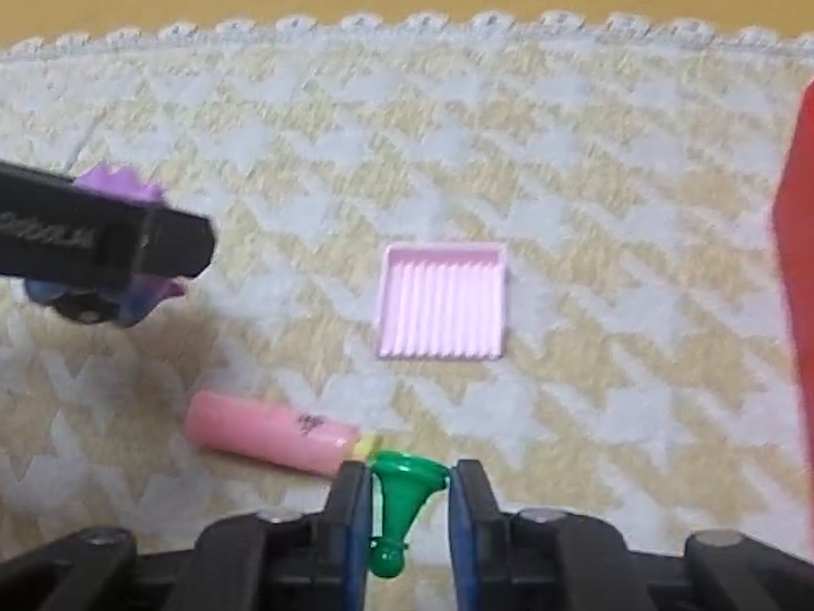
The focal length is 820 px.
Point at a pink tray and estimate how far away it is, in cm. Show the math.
Position in the image: (439, 306)
Opposite edges: (378, 300), (503, 301)
Apparent span = √((503 − 378)² + (301 − 300)²) = 125 px
Actual span ≈ 4.3 cm
Depth = focal length × actual span ÷ apparent span = 820 × 4.3 ÷ 125 = 28.2 cm
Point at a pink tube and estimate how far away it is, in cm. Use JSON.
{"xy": [275, 434], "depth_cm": 23.5}
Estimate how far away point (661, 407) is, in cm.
24.9
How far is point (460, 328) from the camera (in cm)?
27.3
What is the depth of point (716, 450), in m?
0.236
